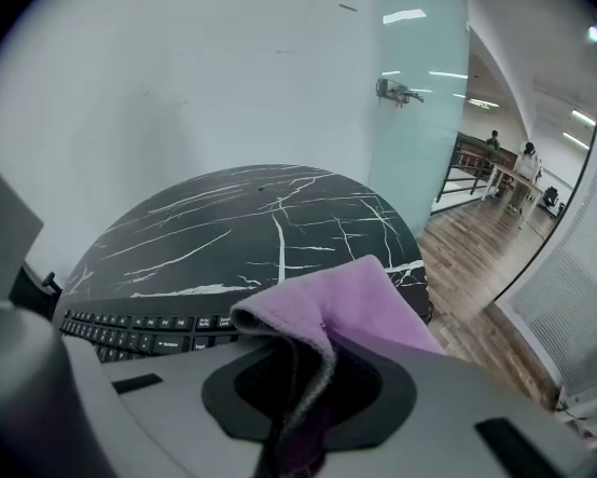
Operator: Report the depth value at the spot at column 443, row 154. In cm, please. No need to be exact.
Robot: 81 centimetres
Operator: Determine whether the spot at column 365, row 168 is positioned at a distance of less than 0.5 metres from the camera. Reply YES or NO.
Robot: NO
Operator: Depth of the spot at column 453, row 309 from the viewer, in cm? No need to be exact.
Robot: 74 centimetres
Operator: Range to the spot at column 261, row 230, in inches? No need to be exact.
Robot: 10 inches
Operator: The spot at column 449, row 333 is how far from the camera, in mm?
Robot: 631 millimetres
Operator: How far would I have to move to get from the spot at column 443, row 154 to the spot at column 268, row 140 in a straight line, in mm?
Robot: 1130 millimetres
